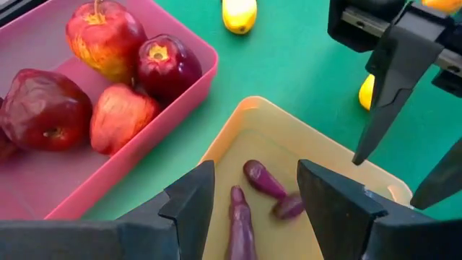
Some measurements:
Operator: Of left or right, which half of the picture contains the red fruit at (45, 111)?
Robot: left
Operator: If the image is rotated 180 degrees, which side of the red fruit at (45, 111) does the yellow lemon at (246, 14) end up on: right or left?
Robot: left
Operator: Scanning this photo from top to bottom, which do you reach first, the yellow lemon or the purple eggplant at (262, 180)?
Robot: the yellow lemon
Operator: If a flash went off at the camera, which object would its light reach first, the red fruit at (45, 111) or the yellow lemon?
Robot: the red fruit
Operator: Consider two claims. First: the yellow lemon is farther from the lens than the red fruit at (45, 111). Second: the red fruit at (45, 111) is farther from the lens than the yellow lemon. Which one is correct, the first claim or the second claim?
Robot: the first claim
